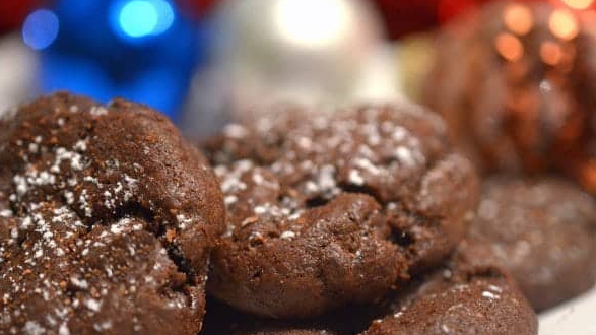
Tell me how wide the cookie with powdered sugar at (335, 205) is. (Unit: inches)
2.2 inches.
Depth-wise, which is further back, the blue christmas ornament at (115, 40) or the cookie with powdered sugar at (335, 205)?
The blue christmas ornament.
